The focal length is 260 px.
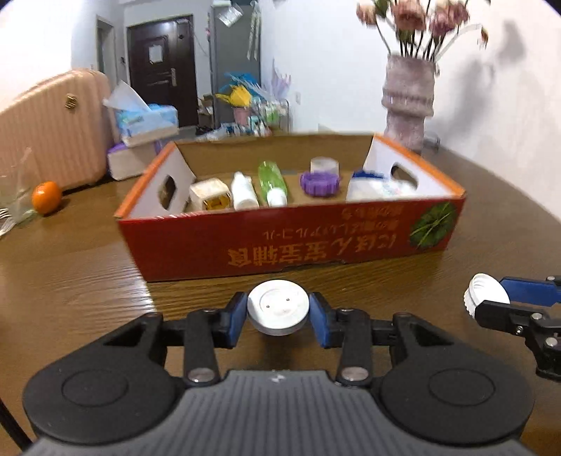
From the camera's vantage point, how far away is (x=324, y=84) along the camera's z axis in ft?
4.399

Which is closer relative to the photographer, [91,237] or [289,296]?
[289,296]

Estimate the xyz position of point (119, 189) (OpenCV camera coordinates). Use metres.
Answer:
(-0.285, -0.079, 0.399)

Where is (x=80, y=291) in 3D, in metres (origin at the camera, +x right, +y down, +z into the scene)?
(-0.203, 0.058, 0.206)

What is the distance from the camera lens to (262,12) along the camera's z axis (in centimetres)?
204.1

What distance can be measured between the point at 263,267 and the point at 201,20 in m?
4.816

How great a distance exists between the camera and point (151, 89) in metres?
3.600

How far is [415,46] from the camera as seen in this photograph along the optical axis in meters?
0.426

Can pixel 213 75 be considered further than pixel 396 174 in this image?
Yes

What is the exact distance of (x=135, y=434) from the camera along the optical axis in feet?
0.114

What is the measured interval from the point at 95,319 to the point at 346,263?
0.784 feet

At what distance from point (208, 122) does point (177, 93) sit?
1.036 meters

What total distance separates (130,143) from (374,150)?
414 millimetres

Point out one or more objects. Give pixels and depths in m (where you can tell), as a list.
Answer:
- small white jar (210, 195): 0.290 m
- white disc (278, 309): 0.138 m
- white packet (380, 189): 0.275 m
- pink suitcase (52, 129)
- purple lid (320, 184): 0.335 m
- clear cup (324, 164)

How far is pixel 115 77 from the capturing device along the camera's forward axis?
2.814 meters

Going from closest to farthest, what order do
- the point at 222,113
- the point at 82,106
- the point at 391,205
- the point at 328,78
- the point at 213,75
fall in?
the point at 391,205 → the point at 82,106 → the point at 328,78 → the point at 213,75 → the point at 222,113

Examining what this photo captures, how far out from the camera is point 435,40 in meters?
0.379

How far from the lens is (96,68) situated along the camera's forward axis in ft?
6.940
